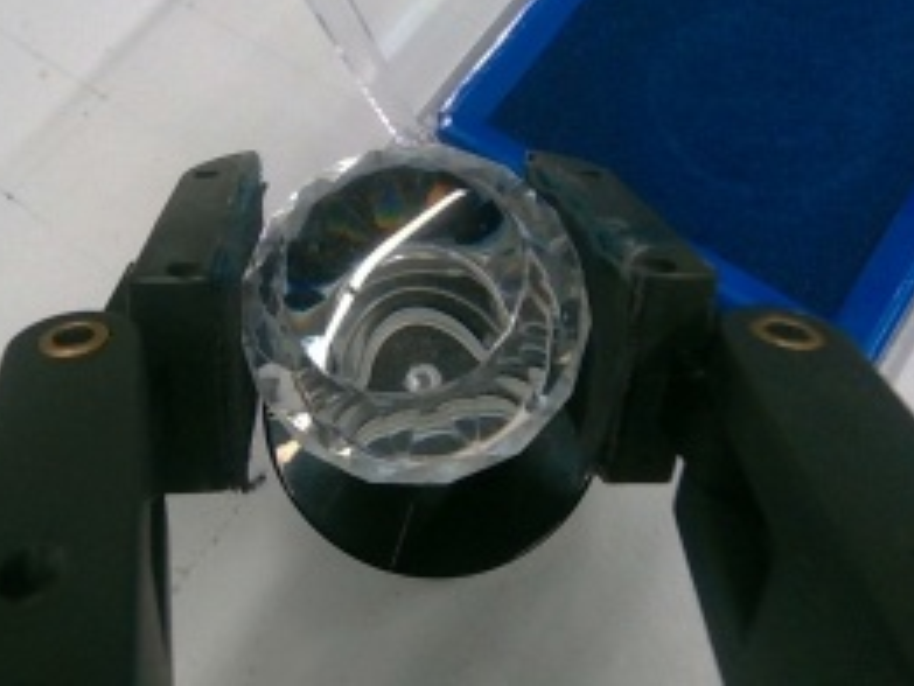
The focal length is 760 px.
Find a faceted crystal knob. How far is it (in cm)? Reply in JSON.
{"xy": [418, 316], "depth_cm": 9.5}
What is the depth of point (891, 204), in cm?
12.6
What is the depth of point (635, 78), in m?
0.140
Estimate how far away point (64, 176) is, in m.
0.164
